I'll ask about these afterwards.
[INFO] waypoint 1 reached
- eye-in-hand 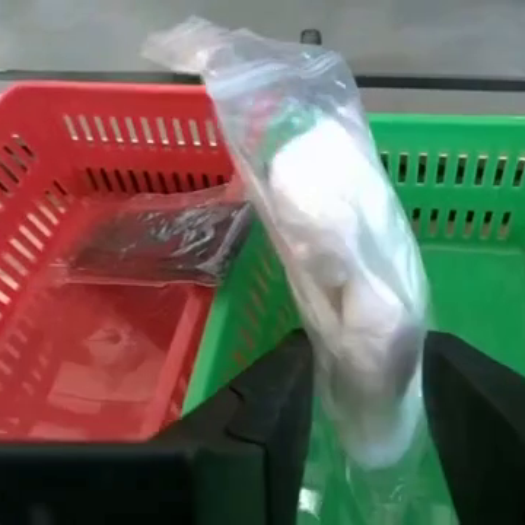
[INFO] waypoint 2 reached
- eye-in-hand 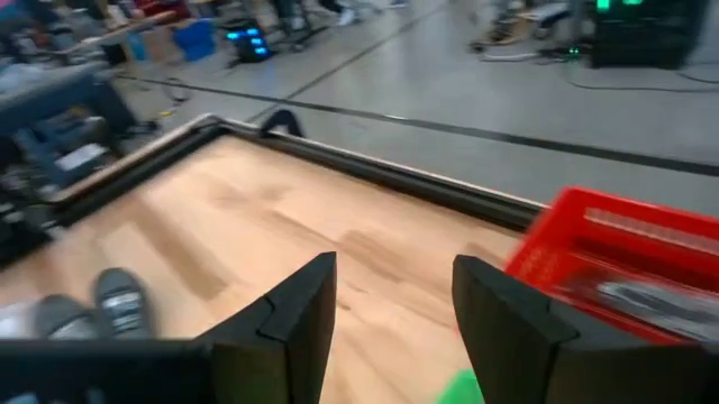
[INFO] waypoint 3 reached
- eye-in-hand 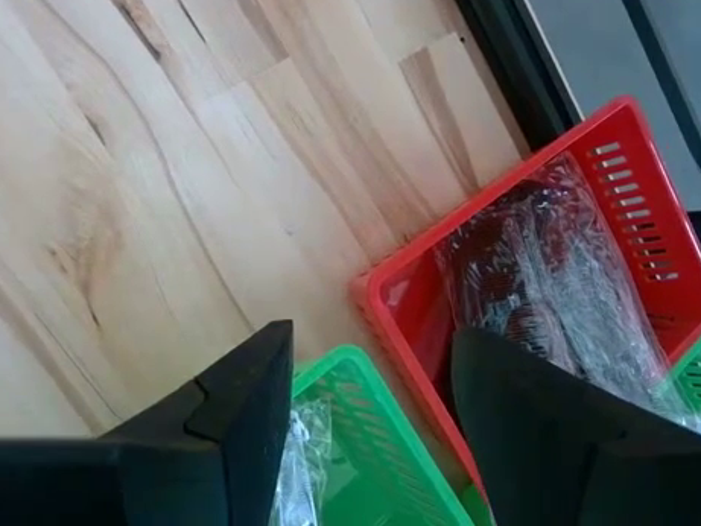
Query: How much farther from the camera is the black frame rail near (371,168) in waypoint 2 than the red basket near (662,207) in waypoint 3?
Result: 21.3 cm
